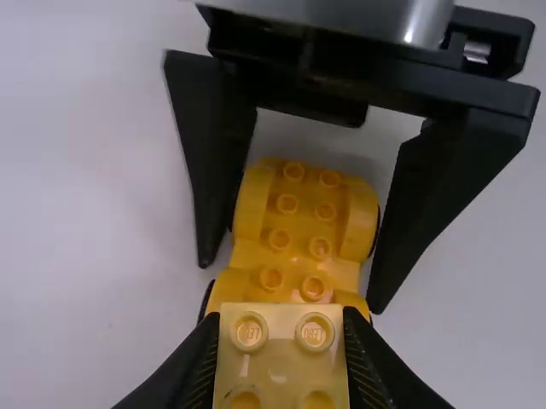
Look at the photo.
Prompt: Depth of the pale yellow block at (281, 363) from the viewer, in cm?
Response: 8.1cm

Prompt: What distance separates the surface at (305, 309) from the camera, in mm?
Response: 86mm

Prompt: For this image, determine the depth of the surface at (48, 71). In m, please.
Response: 0.190m

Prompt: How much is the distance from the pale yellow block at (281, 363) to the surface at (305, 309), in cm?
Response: 1.4cm

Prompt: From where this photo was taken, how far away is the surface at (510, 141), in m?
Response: 0.094m

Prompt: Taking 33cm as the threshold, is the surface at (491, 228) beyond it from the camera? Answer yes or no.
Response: No

